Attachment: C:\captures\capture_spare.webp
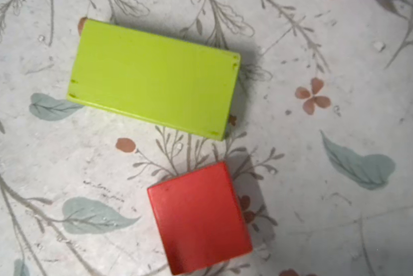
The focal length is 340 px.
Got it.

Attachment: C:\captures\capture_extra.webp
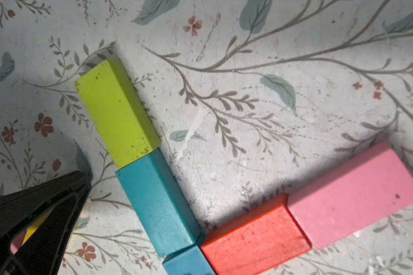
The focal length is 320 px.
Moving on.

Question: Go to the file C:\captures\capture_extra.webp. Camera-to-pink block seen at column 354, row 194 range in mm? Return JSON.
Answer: {"estimate_mm": 166}

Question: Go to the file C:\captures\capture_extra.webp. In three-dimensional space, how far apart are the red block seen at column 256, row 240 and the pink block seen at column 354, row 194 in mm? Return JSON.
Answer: {"estimate_mm": 60}

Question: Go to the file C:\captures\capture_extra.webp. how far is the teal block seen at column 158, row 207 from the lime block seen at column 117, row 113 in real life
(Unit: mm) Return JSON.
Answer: {"estimate_mm": 60}

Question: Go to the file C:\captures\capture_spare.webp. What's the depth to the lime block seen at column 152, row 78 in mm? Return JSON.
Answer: {"estimate_mm": 121}

